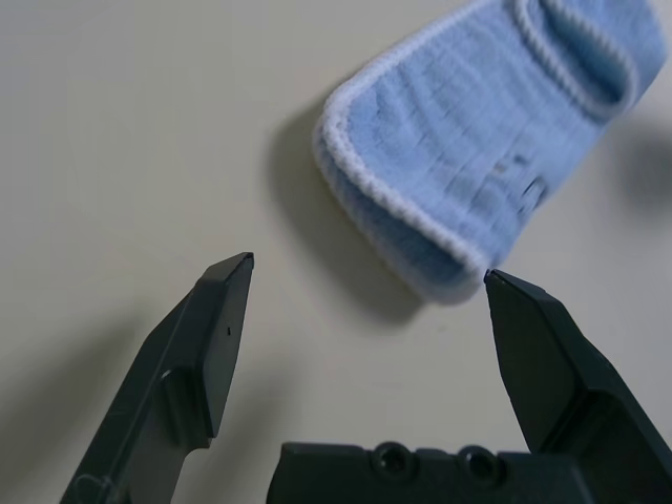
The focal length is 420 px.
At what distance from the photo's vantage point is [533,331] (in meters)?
0.095

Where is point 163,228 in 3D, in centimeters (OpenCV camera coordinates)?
(-6.0, -0.9, 14.5)

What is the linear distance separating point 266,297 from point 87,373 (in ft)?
0.200

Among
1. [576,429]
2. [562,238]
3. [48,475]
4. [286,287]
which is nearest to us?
[576,429]

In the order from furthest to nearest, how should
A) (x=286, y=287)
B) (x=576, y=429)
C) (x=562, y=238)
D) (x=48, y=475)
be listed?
1. (x=562, y=238)
2. (x=286, y=287)
3. (x=48, y=475)
4. (x=576, y=429)

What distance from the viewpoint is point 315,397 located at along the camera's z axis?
152 millimetres

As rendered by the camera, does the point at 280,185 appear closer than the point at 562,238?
Yes

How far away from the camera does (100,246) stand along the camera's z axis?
0.442 ft

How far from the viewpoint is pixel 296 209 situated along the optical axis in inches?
6.67

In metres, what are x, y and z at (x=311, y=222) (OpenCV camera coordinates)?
(-0.010, -0.014, 0.171)

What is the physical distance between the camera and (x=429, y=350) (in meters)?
0.178

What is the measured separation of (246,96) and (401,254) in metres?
0.092

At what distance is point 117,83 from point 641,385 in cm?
28.7

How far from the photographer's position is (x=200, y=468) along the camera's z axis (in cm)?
13.1

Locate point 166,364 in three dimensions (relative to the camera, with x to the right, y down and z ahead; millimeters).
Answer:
(-30, 20, 74)

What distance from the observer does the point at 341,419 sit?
0.153 m

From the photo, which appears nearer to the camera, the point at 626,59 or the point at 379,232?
the point at 379,232

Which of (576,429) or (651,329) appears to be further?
(651,329)

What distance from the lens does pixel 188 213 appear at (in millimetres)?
150

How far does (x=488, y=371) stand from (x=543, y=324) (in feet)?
0.340

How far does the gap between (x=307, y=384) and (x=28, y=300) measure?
9.3 cm

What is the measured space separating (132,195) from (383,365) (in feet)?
0.373

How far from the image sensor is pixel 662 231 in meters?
0.270
